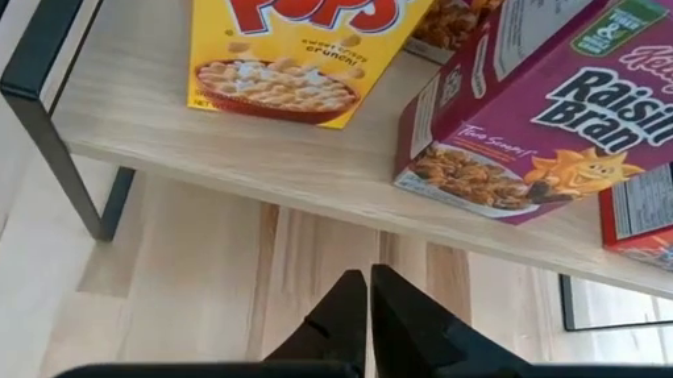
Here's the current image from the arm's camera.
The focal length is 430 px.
The 3D distance between the yellow box at (x=290, y=37) and the magenta box at (x=548, y=116) comes to 9 cm.
The 3D distance between the surface at (x=490, y=121) and the surface at (x=610, y=357) comes to 37 cm.
The camera's distance to the surface at (x=453, y=282) comes out to 37 cm.
Of the surface at (x=490, y=121) and the surface at (x=623, y=261), the one sitting further away is the surface at (x=623, y=261).
